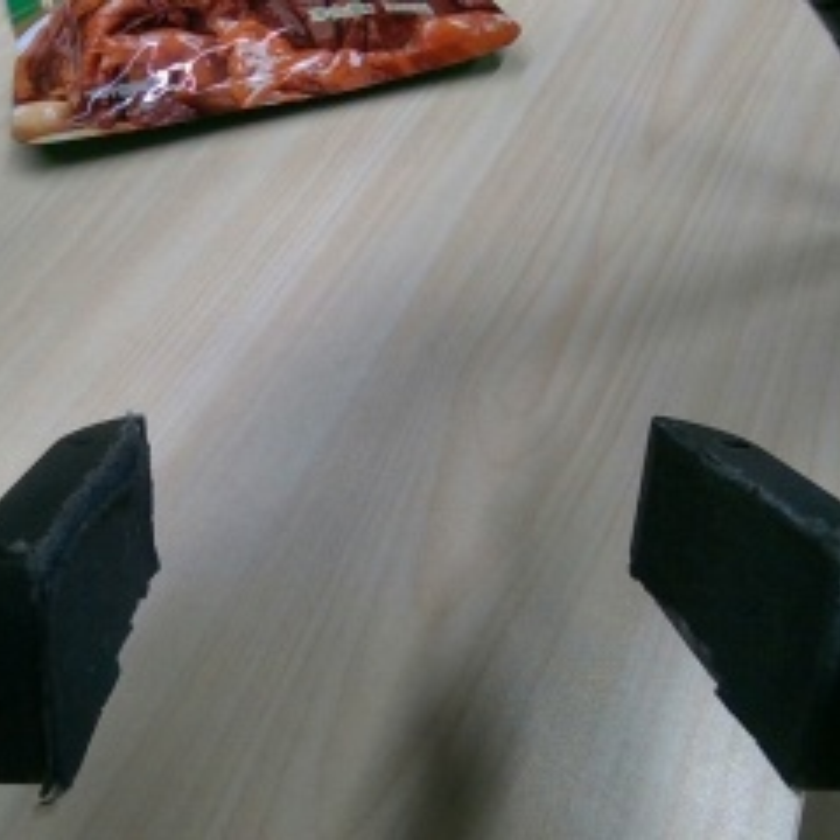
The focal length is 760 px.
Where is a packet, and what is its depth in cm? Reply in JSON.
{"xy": [131, 64], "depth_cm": 23.7}
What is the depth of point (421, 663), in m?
0.142
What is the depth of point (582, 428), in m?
0.168
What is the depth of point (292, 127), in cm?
23.2
